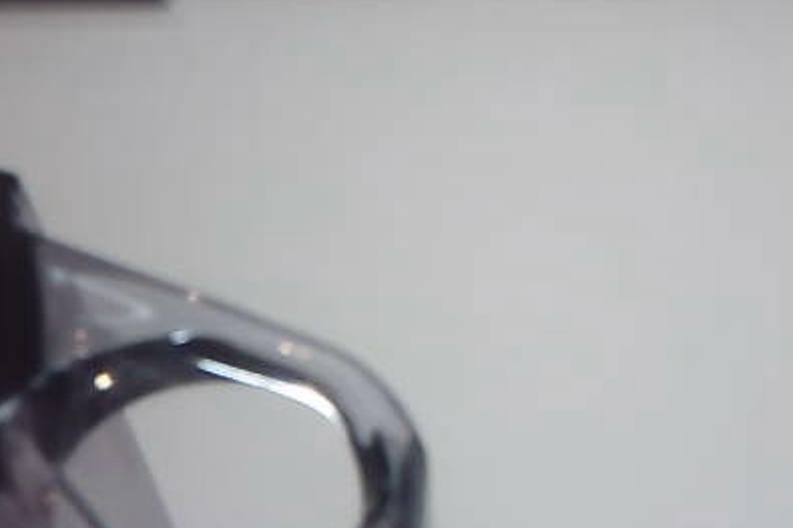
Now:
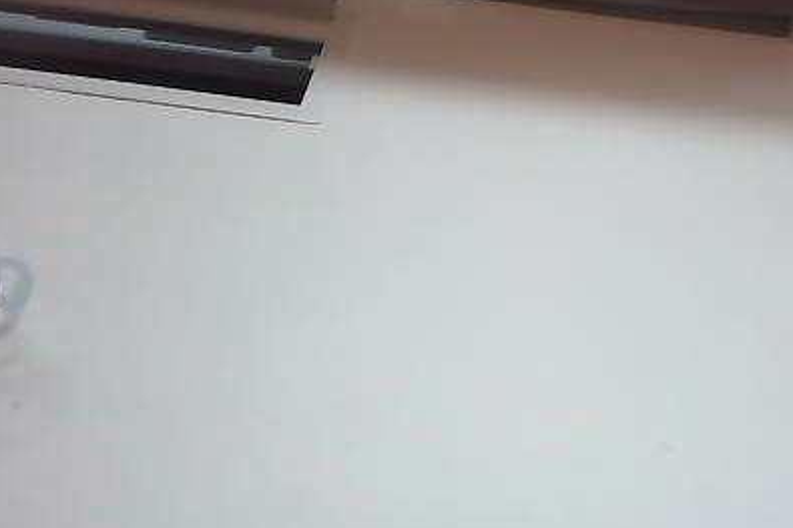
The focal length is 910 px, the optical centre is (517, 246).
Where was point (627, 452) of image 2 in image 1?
[582, 233]
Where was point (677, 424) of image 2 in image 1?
[641, 202]
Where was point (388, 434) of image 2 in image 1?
[264, 251]
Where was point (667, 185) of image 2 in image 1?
[592, 24]
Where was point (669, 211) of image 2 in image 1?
[598, 41]
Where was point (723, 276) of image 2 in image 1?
[672, 81]
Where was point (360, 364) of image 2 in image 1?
[227, 196]
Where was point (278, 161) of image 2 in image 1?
[128, 49]
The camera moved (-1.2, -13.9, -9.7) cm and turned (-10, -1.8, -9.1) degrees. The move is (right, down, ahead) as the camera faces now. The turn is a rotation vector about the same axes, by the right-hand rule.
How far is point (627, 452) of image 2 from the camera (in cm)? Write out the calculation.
In image 1: (582, 233)
Lens distortion: small
Without the rotation = (582, 233) rotated by (10, 1.8, 9.1) degrees = (626, 86)
Parallax in y = 86 − 452 = -366 px
Pixels from centre = 86 − 246 = -160 px
Depth = (focal length × move down − pixels from centre × move ahead) ÷ parallax = (910 × (-13.9) − (-160) × (-9.7)) ÷ (-366) = (-12649 − 1552) ÷ (-366) = -14201 ÷ (-366) = 38.8 cm
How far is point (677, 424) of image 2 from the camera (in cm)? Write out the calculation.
In image 1: (641, 202)
Lens distortion: small
Without the rotation = (641, 202) rotated by (10, 1.8, 9.1) degrees = (692, 63)
Parallax in y = 63 − 424 = -361 px
Pixels from centre = 63 − 246 = -183 px
Depth = (focal length × move down − pixels from centre × move ahead) ÷ parallax = (910 × (-13.9) − (-183) × (-9.7)) ÷ (-361) = (-12649 − 1775.1) ÷ (-361) = -14424.1 ÷ (-361) = 40.0 cm
